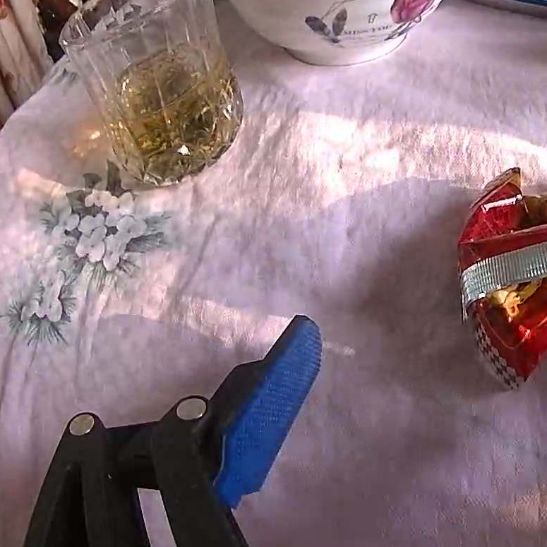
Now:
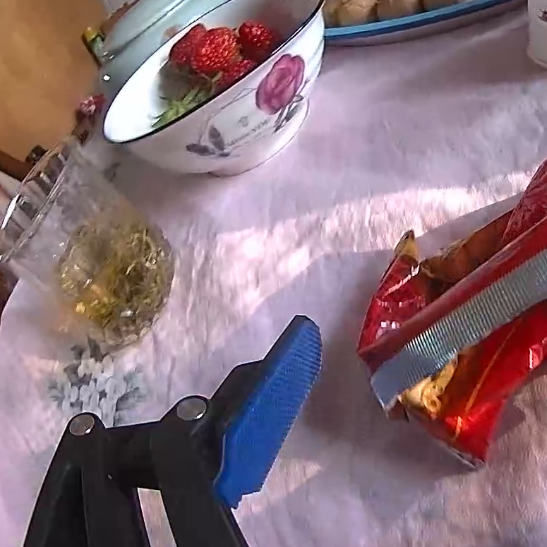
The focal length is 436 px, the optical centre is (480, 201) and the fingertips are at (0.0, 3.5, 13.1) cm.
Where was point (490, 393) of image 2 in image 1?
out of view
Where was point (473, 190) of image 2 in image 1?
out of view
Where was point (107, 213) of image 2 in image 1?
[200, 47]
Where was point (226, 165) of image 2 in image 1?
[321, 52]
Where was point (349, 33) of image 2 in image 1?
out of view
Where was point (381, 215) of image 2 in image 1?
[479, 147]
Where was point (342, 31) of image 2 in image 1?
out of view
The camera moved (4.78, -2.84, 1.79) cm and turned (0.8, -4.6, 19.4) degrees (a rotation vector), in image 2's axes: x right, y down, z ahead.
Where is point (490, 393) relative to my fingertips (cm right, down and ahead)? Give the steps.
Same point in image 1: out of view, so can't triangulate
Depth by eye ≈ 10.4 cm
Right of the camera ≈ 0.2 cm
Down from the camera ≈ 4.9 cm
From the fingertips = (right, down, depth) − fingertips = (0.2, 4.9, 10.4) − (0.0, 3.5, 13.1) = (0.2, 1.4, -2.7) cm
Between the fingers? maybe
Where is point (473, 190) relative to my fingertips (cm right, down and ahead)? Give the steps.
Same point in image 1: out of view, so can't triangulate
Depth by eye ≈ 18.0 cm
Right of the camera = (x − centre x) × depth / focal length = (473 − 480) × 18.0 / 436 = -0.3 cm
Down from the camera = (y − centre y) × depth / focal length = (190 − 201) × 18.0 / 436 = -0.5 cm
From the fingertips = (right, down, depth) − fingertips = (-0.3, -0.5, 18.0) − (0.0, 3.5, 13.1) = (-0.3, -4.0, 4.9) cm
Between the fingers? no
